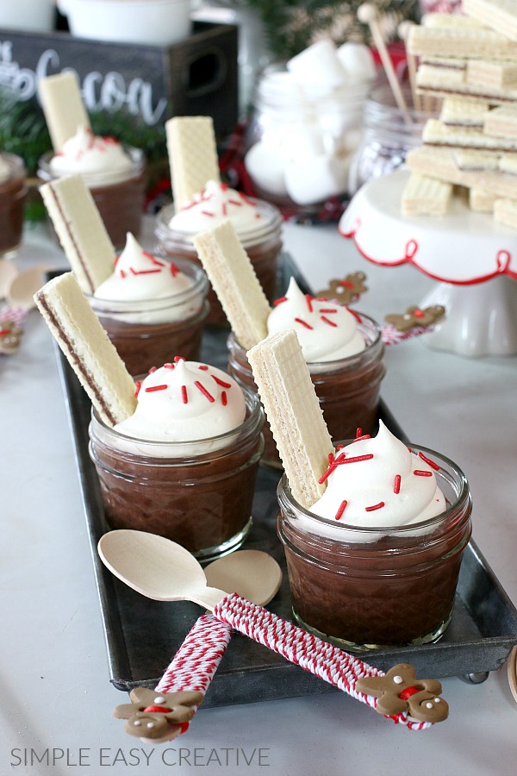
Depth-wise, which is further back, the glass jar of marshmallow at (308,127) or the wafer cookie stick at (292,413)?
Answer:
The glass jar of marshmallow.
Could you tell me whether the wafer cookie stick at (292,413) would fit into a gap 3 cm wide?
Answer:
Yes.
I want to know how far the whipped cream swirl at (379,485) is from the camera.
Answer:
49.0 cm.
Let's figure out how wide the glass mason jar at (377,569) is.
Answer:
7.2 cm.
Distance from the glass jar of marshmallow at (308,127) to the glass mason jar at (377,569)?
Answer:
51.0 cm.
